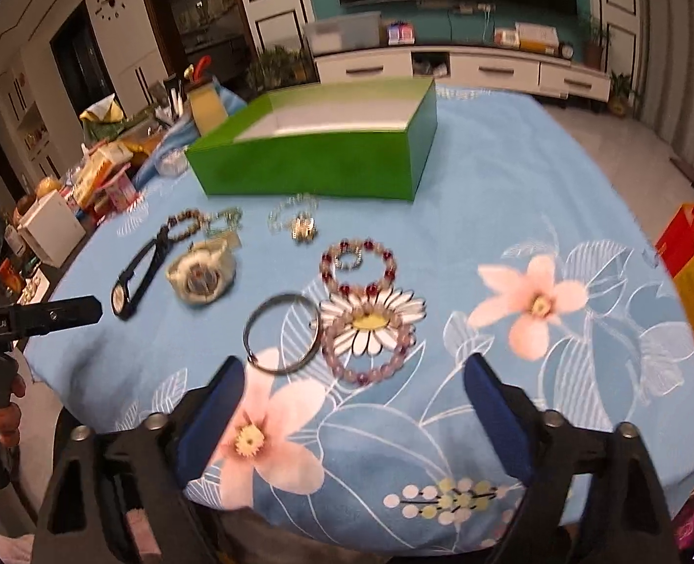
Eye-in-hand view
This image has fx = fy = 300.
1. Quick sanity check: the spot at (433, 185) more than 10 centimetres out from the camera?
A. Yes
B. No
A
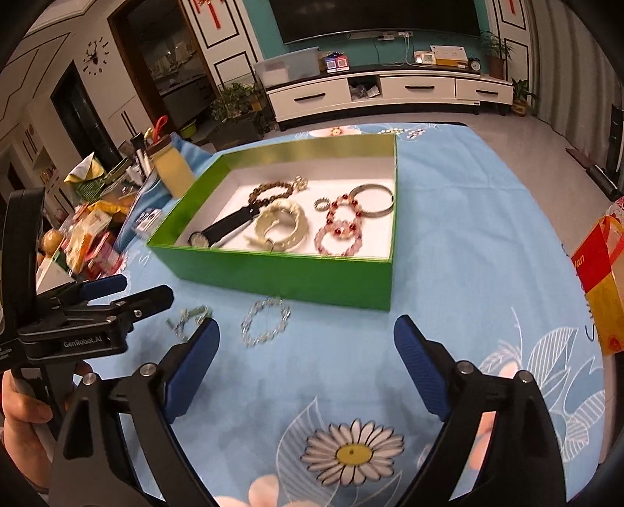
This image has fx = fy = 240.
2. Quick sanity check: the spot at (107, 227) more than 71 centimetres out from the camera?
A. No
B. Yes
A
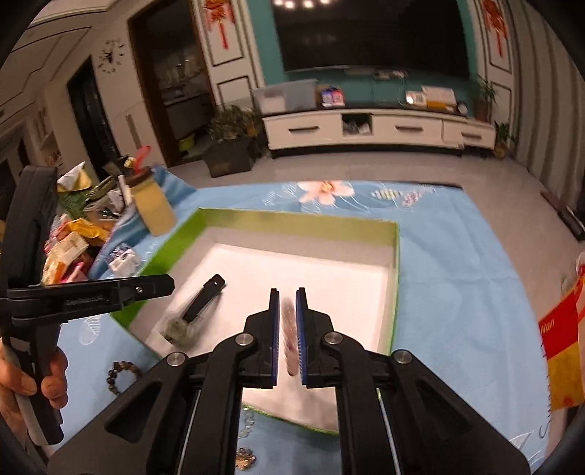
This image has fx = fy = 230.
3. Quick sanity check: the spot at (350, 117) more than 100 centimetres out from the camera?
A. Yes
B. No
A
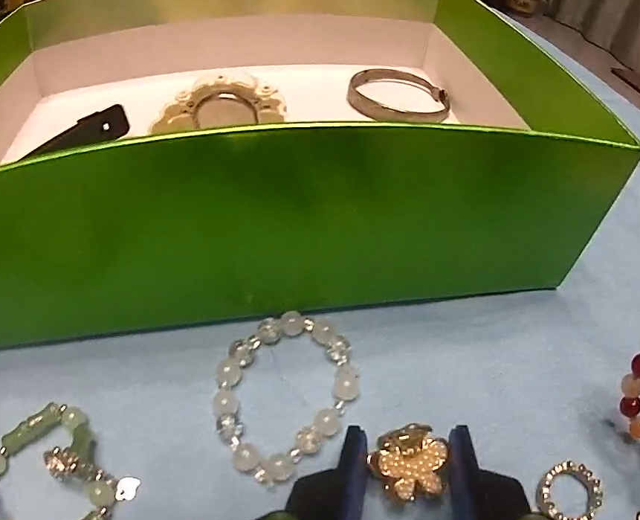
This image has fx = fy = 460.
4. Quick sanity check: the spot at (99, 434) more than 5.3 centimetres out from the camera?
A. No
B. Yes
B
